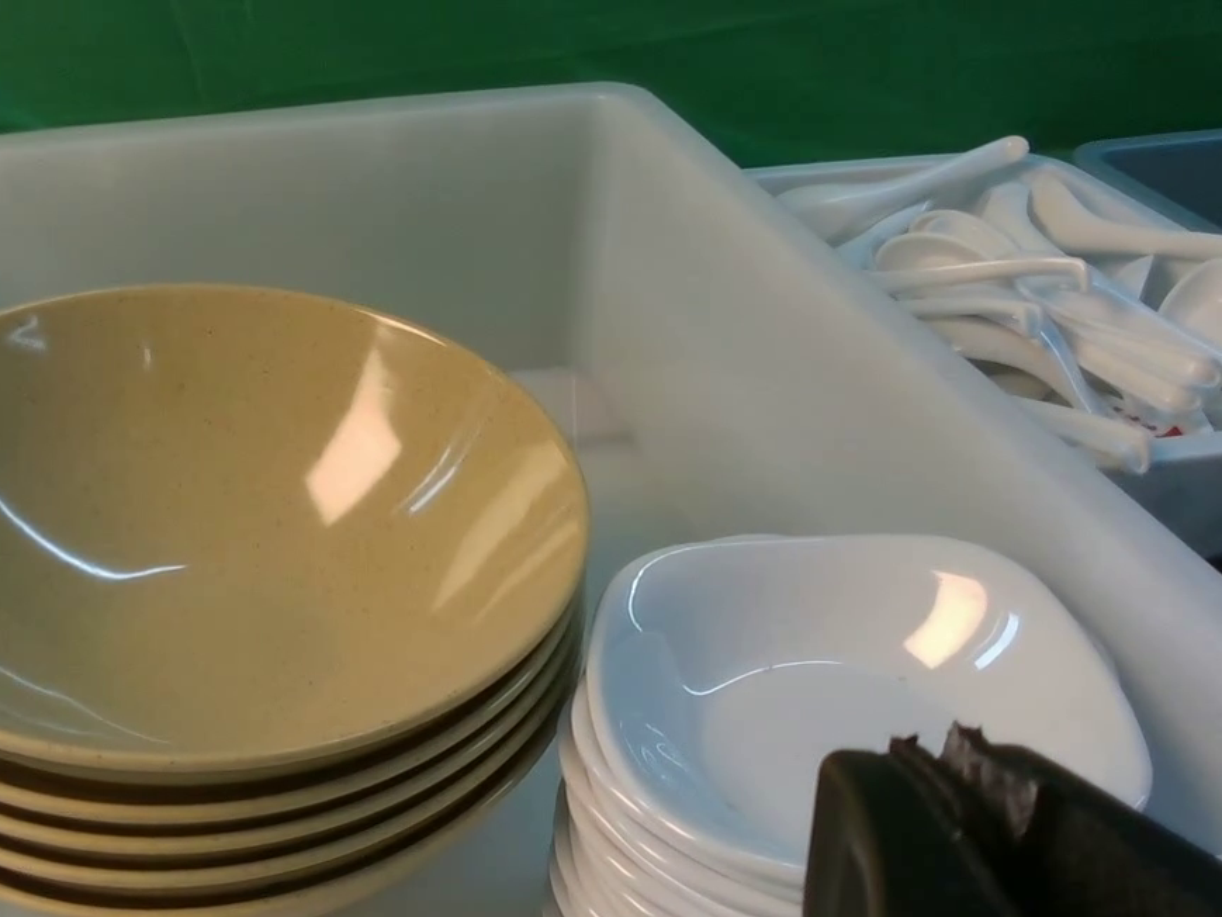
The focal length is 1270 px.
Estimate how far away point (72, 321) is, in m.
0.417
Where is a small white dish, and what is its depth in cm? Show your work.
Position in the image: (793, 649)
Opposite edges: (598, 739), (1090, 639)
Apparent span = sqrt((1090 - 598)**2 + (739 - 639)**2) = 502 px
Actual span ~ 13.2 cm
Distance = focal length * actual span / apparent span = 1270 * 13.2 / 502 = 33.4 cm
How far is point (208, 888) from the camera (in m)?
0.312
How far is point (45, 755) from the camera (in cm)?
28.3
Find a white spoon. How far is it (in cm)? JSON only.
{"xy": [837, 206], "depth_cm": 66.4}
